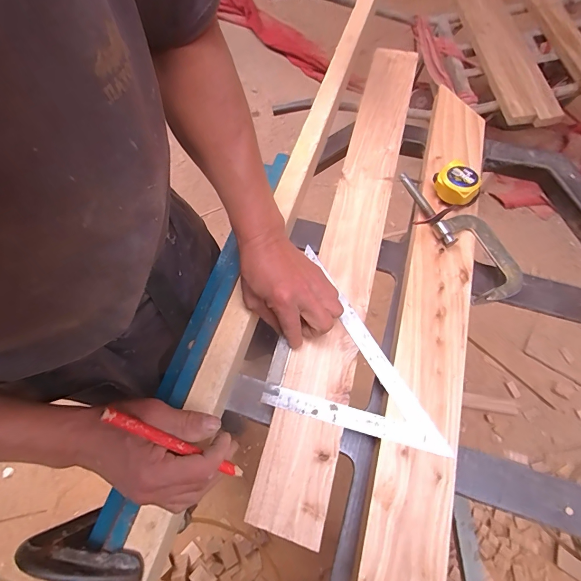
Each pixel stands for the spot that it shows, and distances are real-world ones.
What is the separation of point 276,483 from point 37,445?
0.222m

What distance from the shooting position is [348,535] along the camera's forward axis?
364 millimetres

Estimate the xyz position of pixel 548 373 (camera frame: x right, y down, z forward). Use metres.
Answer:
(0.913, 0.294, 1.204)

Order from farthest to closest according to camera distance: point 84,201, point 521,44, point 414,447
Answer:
point 521,44 → point 414,447 → point 84,201

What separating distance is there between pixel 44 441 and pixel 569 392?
1.492 m

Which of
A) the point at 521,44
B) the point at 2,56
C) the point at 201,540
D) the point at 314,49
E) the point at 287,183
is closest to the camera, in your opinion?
the point at 2,56

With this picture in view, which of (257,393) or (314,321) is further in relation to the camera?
(257,393)

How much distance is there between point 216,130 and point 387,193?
274mm

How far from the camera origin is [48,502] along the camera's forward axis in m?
1.050

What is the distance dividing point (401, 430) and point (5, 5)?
1.428 feet

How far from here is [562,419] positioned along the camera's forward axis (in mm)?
1134

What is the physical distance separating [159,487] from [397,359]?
27.9 cm

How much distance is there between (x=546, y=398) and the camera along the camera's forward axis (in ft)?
3.845

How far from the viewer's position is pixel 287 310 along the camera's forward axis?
0.365 m

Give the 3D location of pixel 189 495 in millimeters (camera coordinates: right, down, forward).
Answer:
(-95, 192, 319)

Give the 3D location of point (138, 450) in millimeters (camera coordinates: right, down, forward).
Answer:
(-125, 132, 281)

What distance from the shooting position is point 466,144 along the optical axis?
54.8 centimetres

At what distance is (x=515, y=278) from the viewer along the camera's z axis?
441 mm

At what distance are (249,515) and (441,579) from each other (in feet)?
0.624

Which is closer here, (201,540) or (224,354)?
(224,354)

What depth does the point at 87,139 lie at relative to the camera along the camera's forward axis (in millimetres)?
209

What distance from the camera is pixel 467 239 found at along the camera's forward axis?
468 millimetres

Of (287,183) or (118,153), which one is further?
(287,183)
